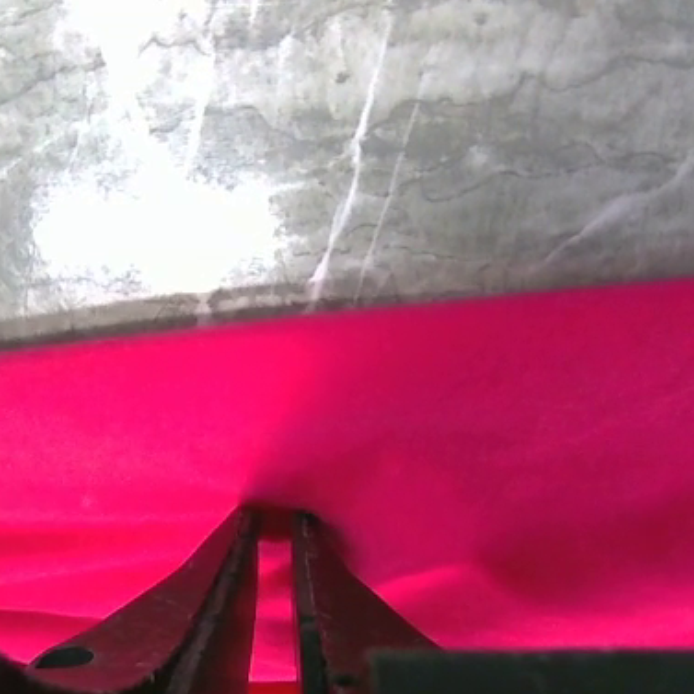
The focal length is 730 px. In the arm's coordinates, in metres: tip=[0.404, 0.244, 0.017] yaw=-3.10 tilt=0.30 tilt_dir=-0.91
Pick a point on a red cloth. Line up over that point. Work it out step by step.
Red cloth: at (630, 466)
Where the gripper would land: (274, 525)
Error right in the picture ≈ 0.064 m
Error up in the picture ≈ 0.024 m
Picture right, in the arm's axes = (cos(yaw), sin(yaw)) = (cos(-3.10), sin(-3.10)) = (-0.999, -0.042)
Picture up, in the arm's axes = (-sin(yaw), cos(yaw)) = (0.042, -0.999)
Move = error right × picture right + error up × picture up = 0.064 × (-0.999, -0.042) + 0.024 × (0.042, -0.999) = (-0.063, -0.027) m
New position = tip + move = (0.404, 0.244) + (-0.063, -0.027) = (0.341, 0.217) m
Distance to move = √((-0.063)² + (-0.027)²) = 0.069 m
Lined up to begin with (within 0.02 m)? 0.069 ≥ 0.02, so no
